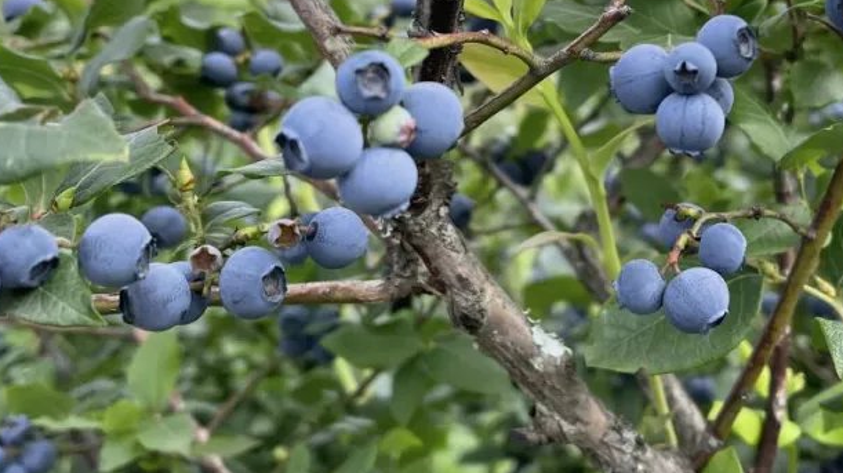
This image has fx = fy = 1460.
How wide should I open the fingers to get around the cluster of blueberries located at column 388, row 134? Answer in a sentence.

In reality, the cluster of blueberries located at column 388, row 134 is 2.8 cm wide.

What distance separates the cluster of blueberries located at column 388, row 134 from the camera? Answer in a sentence.

The cluster of blueberries located at column 388, row 134 appears at a camera distance of 21.8 cm.

